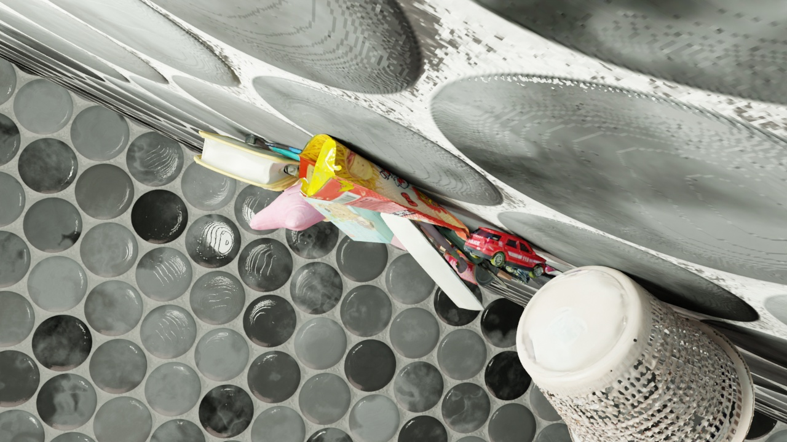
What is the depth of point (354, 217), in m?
0.853
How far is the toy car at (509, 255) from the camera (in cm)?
71.9
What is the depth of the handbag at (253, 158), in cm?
100.0
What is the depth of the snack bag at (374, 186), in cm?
68.3
